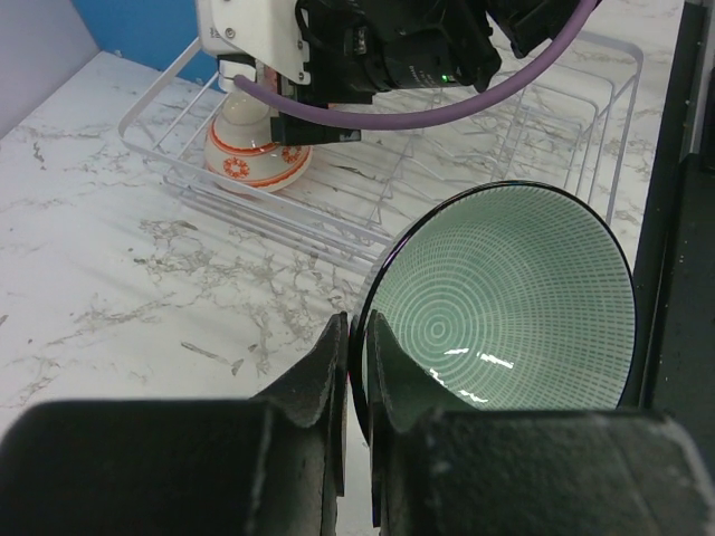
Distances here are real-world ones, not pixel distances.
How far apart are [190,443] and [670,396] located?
454 millimetres

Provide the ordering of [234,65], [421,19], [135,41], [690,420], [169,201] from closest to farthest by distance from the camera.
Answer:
[421,19] → [234,65] → [690,420] → [169,201] → [135,41]

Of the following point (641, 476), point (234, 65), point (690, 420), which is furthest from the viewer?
point (690, 420)

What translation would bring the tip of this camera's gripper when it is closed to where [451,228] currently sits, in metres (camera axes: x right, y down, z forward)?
(0.034, -0.034, 0.014)

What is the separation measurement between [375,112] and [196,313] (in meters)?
0.313

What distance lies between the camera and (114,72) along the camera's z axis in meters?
0.558

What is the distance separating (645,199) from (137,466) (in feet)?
1.846

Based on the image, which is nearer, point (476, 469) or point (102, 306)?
point (476, 469)

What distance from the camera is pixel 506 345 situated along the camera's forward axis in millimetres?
184

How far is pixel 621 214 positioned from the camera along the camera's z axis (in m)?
0.468

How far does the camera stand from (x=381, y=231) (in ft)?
1.486

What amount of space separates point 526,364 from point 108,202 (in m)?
0.457

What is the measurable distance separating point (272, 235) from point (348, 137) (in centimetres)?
13.1

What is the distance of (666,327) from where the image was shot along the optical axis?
1.338 feet

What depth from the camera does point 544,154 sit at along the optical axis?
505 mm

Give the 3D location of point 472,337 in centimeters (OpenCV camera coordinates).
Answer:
(4.6, 2.9, 18.4)

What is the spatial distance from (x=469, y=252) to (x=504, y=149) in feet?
1.247

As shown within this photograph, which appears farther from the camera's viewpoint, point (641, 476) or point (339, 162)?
point (339, 162)

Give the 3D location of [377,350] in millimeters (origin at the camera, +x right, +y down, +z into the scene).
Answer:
(3, 20, 107)

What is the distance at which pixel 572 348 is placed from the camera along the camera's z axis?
0.572 ft

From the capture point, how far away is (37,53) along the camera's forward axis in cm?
51.1

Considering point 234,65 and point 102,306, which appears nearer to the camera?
point 234,65

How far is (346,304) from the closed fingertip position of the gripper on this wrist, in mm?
268

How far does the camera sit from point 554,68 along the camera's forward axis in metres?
0.574

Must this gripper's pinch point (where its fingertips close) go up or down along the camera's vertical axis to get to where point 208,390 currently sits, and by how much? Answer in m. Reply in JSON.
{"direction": "down", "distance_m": 0.086}

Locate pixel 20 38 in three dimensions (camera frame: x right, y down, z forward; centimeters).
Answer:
(-38.8, -26.1, 49.1)

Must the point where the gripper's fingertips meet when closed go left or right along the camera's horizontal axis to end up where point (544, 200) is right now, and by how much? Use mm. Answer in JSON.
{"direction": "right", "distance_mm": 64}
